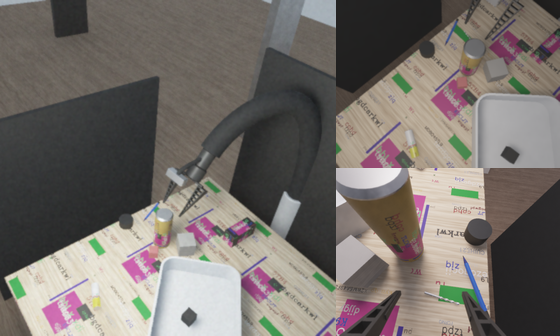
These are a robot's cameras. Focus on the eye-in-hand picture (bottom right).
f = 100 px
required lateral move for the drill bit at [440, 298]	right
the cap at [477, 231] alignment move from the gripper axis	right 7.8 cm; up 6.2 cm
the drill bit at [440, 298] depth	16.7 cm
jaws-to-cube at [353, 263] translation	left 10.1 cm; up 2.6 cm; forward 2.4 cm
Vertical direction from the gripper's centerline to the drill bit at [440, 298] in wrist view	down
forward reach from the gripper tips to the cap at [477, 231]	9.7 cm
